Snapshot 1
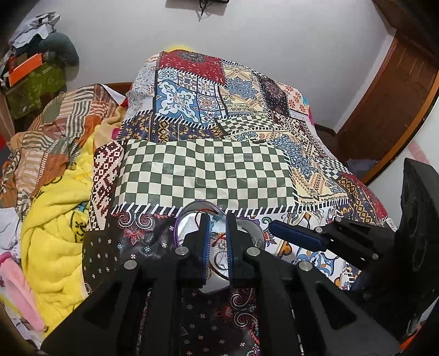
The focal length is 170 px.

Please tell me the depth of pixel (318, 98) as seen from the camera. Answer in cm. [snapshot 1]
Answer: 151.6
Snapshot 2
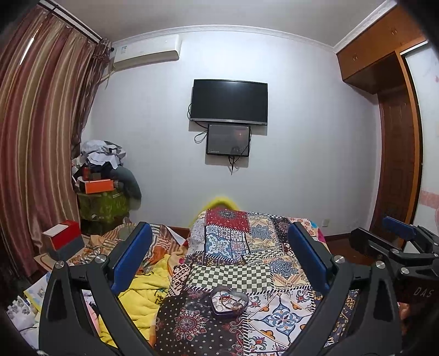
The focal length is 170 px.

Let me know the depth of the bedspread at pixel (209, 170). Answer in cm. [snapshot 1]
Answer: 23.7
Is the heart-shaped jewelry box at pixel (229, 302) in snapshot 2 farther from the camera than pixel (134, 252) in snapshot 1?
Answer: yes
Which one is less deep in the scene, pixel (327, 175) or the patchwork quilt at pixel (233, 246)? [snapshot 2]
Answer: patchwork quilt at pixel (233, 246)
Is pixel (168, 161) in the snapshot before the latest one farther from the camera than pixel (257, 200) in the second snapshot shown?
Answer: no
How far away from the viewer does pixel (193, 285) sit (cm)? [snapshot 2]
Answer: 41.2
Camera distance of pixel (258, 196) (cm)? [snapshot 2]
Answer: 165.9
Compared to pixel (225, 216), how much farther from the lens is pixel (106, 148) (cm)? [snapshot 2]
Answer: 40.8
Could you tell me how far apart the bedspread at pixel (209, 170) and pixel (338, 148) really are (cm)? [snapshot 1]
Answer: 225.3
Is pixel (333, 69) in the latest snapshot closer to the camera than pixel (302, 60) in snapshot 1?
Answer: no
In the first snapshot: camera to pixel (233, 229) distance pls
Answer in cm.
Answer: 9.8
